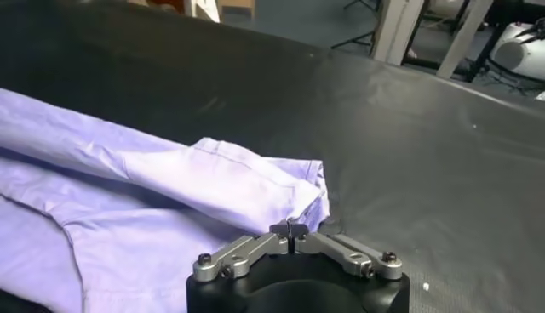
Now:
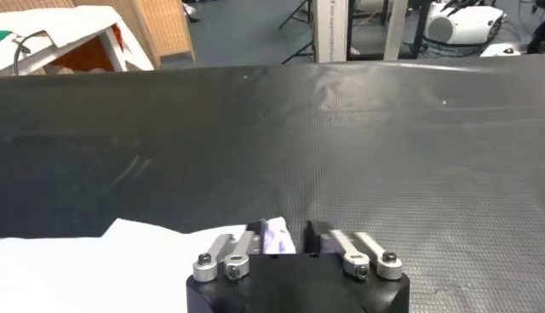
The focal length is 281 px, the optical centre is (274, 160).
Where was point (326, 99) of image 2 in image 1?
[375, 95]
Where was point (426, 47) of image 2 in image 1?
[487, 69]
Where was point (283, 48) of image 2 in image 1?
[343, 30]
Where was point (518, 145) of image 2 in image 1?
[520, 177]
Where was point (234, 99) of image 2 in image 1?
[298, 72]
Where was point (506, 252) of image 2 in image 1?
[474, 244]
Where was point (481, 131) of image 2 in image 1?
[495, 158]
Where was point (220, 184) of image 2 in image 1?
[276, 137]
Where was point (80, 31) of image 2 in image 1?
out of view
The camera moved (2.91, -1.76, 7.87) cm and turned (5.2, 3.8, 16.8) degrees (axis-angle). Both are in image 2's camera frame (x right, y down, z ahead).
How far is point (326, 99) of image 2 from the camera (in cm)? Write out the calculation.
In image 1: (375, 95)
Lens distortion: small
Without the rotation = (375, 95) rotated by (-5.2, -3.8, -16.8) degrees = (334, 99)
Parallax in x = 334 − 326 = 8 px, too small to triangulate
Estimated depth ≈ 38.1 cm
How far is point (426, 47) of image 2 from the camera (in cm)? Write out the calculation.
In image 1: (487, 69)
Lens distortion: small
Without the rotation = (487, 69) rotated by (-5.2, -3.8, -16.8) degrees = (424, 49)
Parallax in x = 424 − 426 = -2 px, too small to triangulate
Estimated depth ≈ 227.6 cm
